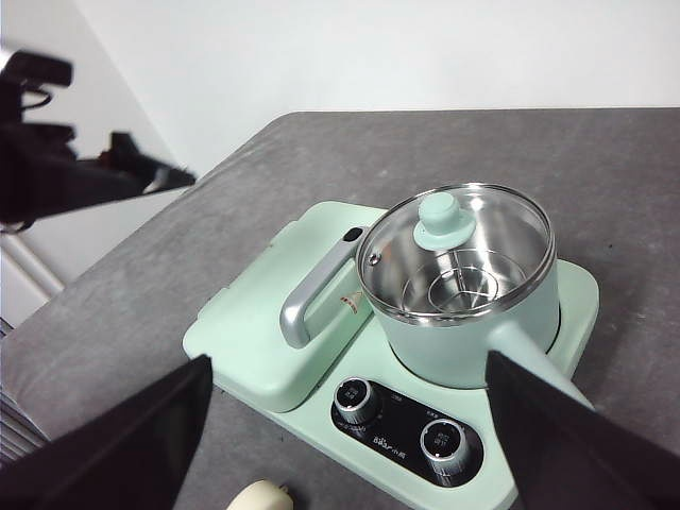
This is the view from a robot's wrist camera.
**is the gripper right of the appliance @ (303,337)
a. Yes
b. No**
a

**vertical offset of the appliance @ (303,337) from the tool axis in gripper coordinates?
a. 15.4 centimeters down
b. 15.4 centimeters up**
a

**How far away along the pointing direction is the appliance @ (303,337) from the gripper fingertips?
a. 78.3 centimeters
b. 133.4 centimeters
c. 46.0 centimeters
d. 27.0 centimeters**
d

